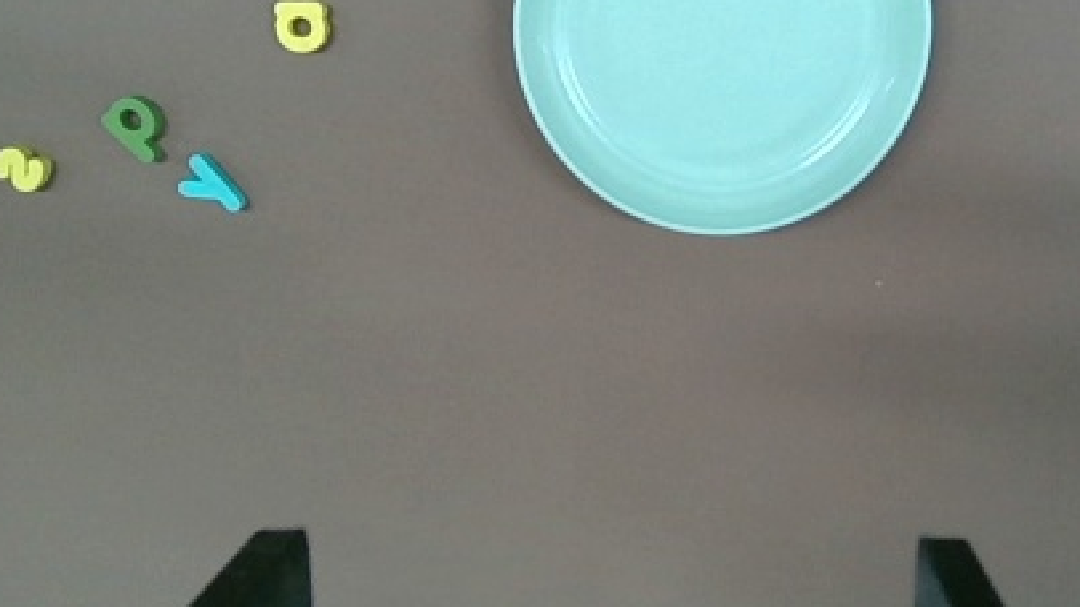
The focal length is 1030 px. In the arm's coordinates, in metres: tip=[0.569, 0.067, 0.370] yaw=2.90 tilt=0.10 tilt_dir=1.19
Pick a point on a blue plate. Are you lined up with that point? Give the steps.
Blue plate: at (722, 19)
Where the gripper would land: (671, 148)
Error right in the image ≈ 0.025 m
Error up in the image ≈ 0.064 m
Image right, in the arm's axes = (cos(yaw), sin(yaw)) = (cos(2.90), sin(2.90)) = (-0.971, 0.239)
Image up, in the arm's axes = (-sin(yaw), cos(yaw)) = (-0.239, -0.971)
Move = error right × image right + error up × image up = 0.025 × (-0.971, 0.239) + 0.064 × (-0.239, -0.971) = (-0.040, -0.056) m
New position = tip + move = (0.569, 0.067) + (-0.040, -0.056) = (0.529, 0.011) m
Length of the move = √((-0.040)² + (-0.056)²) = 0.069 m
Lined up (within 0.02 m)? 0.069 ≥ 0.02, so no
